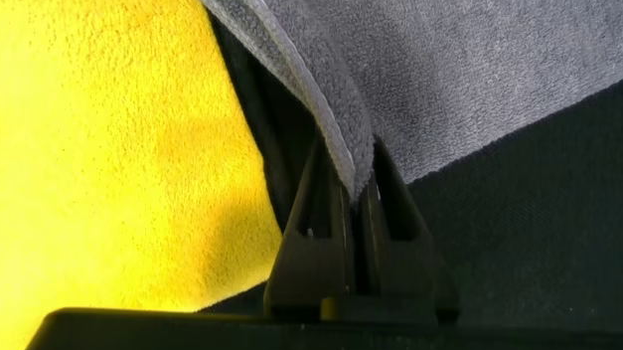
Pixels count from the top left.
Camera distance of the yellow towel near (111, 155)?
It's about 0.096m away.
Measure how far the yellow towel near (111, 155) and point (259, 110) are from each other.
Estimated: 0.048m.
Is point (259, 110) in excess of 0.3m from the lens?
No
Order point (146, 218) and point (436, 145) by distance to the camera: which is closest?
I'd say point (146, 218).
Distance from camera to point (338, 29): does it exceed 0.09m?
Yes
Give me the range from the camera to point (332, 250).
It's about 0.079m away.
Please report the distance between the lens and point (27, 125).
Depth: 0.089m.
